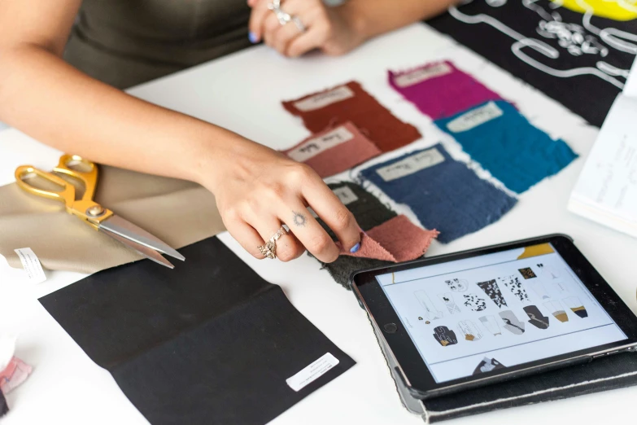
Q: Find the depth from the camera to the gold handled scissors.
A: 92.3 centimeters.
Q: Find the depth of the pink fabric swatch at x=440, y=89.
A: 112.2 centimeters.
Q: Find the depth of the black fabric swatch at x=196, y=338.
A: 84.0 centimeters.
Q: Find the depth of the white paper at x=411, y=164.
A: 102.0 centimeters.
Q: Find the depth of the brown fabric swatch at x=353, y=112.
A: 108.5 centimeters.
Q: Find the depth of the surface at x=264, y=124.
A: 106.9 centimeters.
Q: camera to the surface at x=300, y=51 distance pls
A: 116.1 centimeters.
